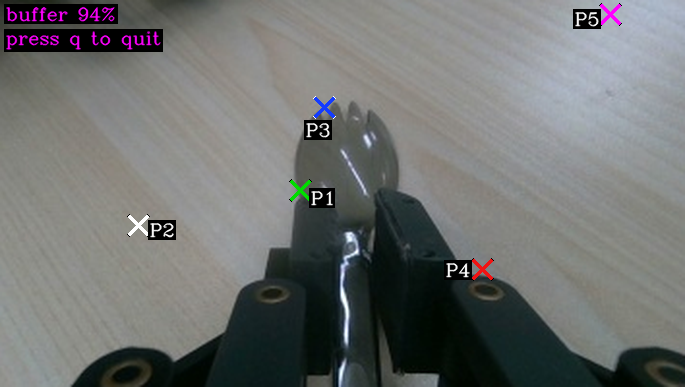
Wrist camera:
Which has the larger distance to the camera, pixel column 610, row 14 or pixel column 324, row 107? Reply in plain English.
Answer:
Measured from the camera, the farther of pixel column 610, row 14 and pixel column 324, row 107 is pixel column 610, row 14.
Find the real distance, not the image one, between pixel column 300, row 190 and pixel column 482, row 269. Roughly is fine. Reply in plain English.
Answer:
The straight-line distance between pixel column 300, row 190 and pixel column 482, row 269 is 5 centimeters.
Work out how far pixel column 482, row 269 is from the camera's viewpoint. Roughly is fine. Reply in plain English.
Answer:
Along the camera's viewing axis, pixel column 482, row 269 is 12 centimeters out.
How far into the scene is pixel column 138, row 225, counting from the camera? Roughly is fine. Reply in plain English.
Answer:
The image puts pixel column 138, row 225 at a depth of 12 centimeters.
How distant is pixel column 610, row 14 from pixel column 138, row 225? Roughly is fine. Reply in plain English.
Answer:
Going straight from pixel column 138, row 225 to pixel column 610, row 14 covers 19 centimeters.
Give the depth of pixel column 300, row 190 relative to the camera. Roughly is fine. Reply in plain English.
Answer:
The range from the camera to pixel column 300, row 190 is 12 centimeters.
